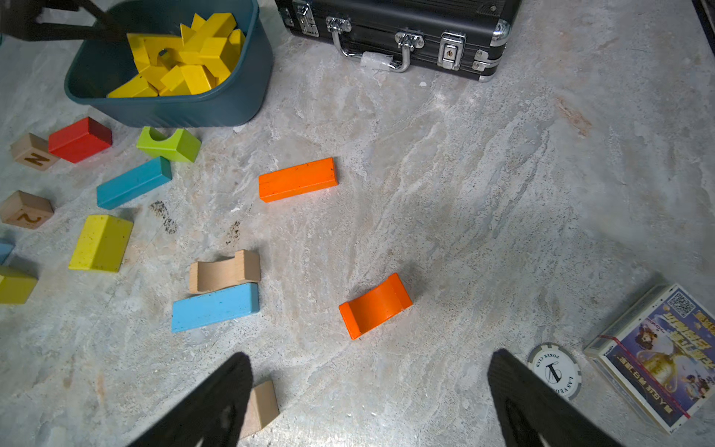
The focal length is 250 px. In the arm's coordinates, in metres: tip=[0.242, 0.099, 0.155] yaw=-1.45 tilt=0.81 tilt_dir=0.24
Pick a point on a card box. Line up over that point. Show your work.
Card box: at (657, 356)
Spot straight below the gripper: (381, 336)
Error right in the picture ≈ 0.220 m
Error up in the picture ≈ -0.008 m
Picture right, in the arm's axes = (cos(yaw), sin(yaw)) = (cos(-1.45), sin(-1.45)) = (0.121, -0.993)
Picture up, in the arm's axes = (-sin(yaw), cos(yaw)) = (0.993, 0.121)
Move = error right × picture right + error up × picture up = 0.220 × (0.121, -0.993) + (-0.008) × (0.993, 0.121) = (0.019, -0.219) m
Target = tip + move = (0.242, 0.099) + (0.019, -0.219) = (0.261, -0.120) m
Distance to move = √(0.019² + (-0.219)²) = 0.220 m
Lined up before moving (within 0.02 m)? 0.220 ≥ 0.02, so no
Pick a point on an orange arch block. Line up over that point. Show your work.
Orange arch block: at (374, 306)
Spot straight below the gripper: (381, 336)
Error right in the picture ≈ -0.005 m
Error up in the picture ≈ 0.026 m
Picture right, in the arm's axes = (cos(yaw), sin(yaw)) = (cos(-1.45), sin(-1.45)) = (0.121, -0.993)
Picture up, in the arm's axes = (-sin(yaw), cos(yaw)) = (0.993, 0.121)
Move = error right × picture right + error up × picture up = -0.005 × (0.121, -0.993) + 0.026 × (0.993, 0.121) = (0.025, 0.008) m
Target = tip + move = (0.242, 0.099) + (0.025, 0.008) = (0.267, 0.107) m
Distance to move = √(0.025² + 0.008²) = 0.026 m
Lined up before moving (within 0.02 m)? 0.026 ≥ 0.02, so no
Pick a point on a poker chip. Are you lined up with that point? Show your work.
Poker chip: at (555, 370)
Spot straight below the gripper: (381, 336)
Error right in the picture ≈ 0.149 m
Error up in the picture ≈ -0.021 m
Picture right, in the arm's axes = (cos(yaw), sin(yaw)) = (cos(-1.45), sin(-1.45)) = (0.121, -0.993)
Picture up, in the arm's axes = (-sin(yaw), cos(yaw)) = (0.993, 0.121)
Move = error right × picture right + error up × picture up = 0.149 × (0.121, -0.993) + (-0.021) × (0.993, 0.121) = (-0.003, -0.150) m
Target = tip + move = (0.242, 0.099) + (-0.003, -0.150) = (0.239, -0.051) m
Distance to move = √((-0.003)² + (-0.150)²) = 0.150 m
Lined up (within 0.02 m)? 0.150 ≥ 0.02, so no
